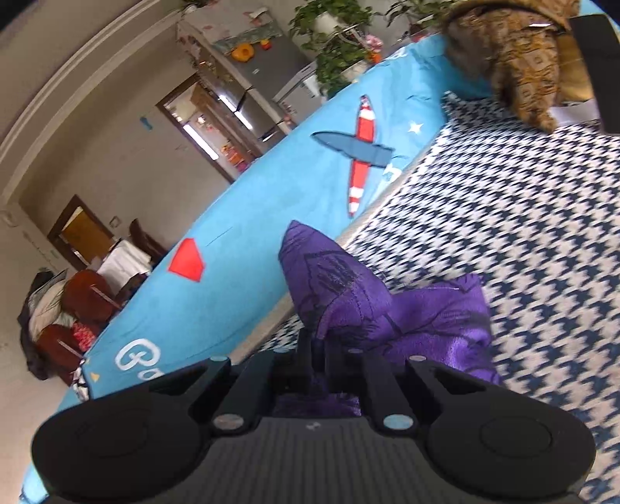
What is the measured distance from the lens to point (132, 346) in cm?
38.7

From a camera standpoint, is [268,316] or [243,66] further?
[243,66]

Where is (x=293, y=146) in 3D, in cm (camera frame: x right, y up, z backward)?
(-2.8, 18.9, -41.7)

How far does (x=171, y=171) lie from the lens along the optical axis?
11.893 ft

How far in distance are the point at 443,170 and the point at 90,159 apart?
4559 mm

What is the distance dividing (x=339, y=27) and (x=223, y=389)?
1.71 meters

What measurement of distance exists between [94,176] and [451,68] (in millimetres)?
4514

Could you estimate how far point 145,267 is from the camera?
175.0 centimetres

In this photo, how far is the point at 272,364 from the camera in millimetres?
91

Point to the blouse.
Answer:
(368, 306)

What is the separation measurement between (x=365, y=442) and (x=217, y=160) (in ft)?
14.94

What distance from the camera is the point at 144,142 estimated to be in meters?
3.37

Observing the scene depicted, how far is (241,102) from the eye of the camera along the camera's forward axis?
210.8 cm

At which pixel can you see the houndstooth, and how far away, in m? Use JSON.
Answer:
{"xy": [504, 233], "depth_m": 0.232}

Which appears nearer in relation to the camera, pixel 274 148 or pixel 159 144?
pixel 274 148

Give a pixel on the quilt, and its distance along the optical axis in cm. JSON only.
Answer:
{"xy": [252, 252], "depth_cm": 41.3}

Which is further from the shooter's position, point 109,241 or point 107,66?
point 109,241

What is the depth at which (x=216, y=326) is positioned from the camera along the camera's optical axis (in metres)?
0.41

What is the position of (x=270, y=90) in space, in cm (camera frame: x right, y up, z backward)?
(-31.9, 137.1, -190.4)

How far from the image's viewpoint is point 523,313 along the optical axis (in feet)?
0.58
